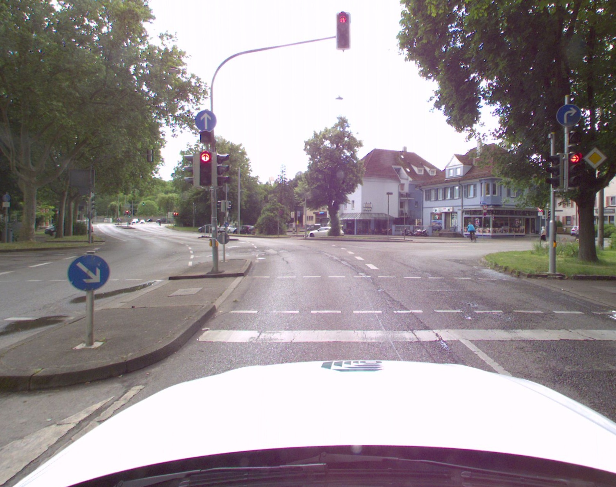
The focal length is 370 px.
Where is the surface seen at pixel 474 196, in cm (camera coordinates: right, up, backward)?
(2047, 566, -4332)

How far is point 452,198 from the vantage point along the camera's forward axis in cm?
4681

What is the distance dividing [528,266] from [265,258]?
10026 mm

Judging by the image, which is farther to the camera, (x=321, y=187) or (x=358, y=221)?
(x=358, y=221)

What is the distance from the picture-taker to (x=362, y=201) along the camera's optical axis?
55745 millimetres

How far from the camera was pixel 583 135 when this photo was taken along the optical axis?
12285 mm

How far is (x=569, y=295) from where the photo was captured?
7383 mm

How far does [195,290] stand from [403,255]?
36.8 ft

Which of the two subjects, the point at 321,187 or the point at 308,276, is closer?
the point at 308,276

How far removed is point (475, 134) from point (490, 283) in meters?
9.03

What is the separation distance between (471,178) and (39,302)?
44.0m

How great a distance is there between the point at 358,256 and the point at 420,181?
45743 mm

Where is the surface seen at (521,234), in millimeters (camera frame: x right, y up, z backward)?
(25790, 1009, -42395)

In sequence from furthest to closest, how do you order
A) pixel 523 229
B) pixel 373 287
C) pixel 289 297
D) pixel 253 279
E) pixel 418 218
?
1. pixel 418 218
2. pixel 523 229
3. pixel 253 279
4. pixel 373 287
5. pixel 289 297

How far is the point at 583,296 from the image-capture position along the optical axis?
7.27 metres

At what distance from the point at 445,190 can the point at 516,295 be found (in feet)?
144

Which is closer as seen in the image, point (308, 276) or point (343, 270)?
point (308, 276)

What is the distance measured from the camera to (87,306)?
25.1ft

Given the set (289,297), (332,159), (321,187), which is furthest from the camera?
(321,187)

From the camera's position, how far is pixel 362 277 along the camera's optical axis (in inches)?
393

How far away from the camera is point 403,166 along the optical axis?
198 feet

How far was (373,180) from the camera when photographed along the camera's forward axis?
184 ft

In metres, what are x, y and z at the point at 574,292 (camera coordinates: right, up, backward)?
(5.88, -1.07, -7.68)
